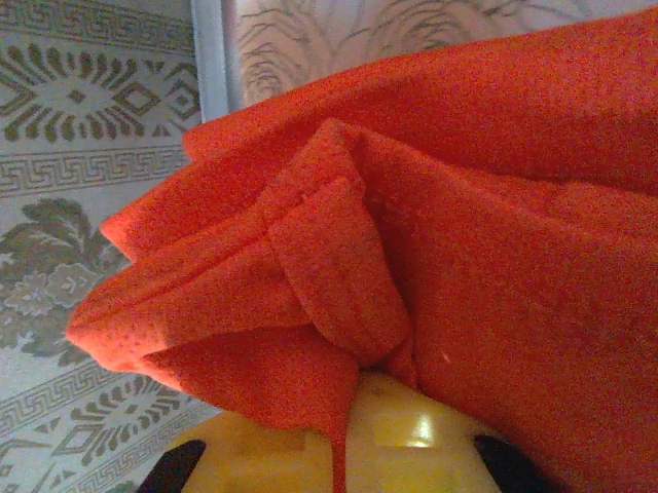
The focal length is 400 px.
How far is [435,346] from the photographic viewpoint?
77mm

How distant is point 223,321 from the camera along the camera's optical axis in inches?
2.73

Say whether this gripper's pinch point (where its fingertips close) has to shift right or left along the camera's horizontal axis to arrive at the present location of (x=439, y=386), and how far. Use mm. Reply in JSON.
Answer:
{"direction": "right", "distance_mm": 19}

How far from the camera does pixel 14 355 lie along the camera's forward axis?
0.488 feet

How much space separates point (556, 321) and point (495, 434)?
2.2cm

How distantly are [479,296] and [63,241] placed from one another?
15.6cm

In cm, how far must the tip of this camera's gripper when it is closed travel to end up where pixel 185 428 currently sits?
16.6

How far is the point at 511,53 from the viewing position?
0.063 metres

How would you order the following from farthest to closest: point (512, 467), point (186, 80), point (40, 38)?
point (186, 80) → point (40, 38) → point (512, 467)

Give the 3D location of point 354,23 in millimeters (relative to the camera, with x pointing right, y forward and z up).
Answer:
(4, 82, 46)

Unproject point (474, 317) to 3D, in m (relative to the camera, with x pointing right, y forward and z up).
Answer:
(0.025, 0.069, -0.012)

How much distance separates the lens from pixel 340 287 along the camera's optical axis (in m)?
0.071

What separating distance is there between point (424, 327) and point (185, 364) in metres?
0.044

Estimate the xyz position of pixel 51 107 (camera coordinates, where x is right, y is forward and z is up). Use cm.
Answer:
(-10.1, 14.2, 5.0)

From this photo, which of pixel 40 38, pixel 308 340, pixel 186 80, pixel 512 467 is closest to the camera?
pixel 512 467

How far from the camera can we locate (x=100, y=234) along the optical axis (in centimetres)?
16.4

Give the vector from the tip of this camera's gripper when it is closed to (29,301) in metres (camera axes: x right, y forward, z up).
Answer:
(-0.116, 0.055, 0.014)

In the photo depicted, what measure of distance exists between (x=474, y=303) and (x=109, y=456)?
0.649 ft

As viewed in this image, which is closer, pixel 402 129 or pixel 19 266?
pixel 402 129

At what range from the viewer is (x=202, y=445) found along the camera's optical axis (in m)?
0.062

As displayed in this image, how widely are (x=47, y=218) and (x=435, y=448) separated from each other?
156 millimetres

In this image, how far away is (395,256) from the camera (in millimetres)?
76

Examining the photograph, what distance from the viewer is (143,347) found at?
2.69 inches

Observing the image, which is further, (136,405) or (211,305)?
(136,405)

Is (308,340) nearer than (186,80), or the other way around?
(308,340)

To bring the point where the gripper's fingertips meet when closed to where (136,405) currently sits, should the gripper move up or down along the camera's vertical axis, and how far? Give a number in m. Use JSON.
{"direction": "down", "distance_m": 0.043}

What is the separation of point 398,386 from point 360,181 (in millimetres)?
43
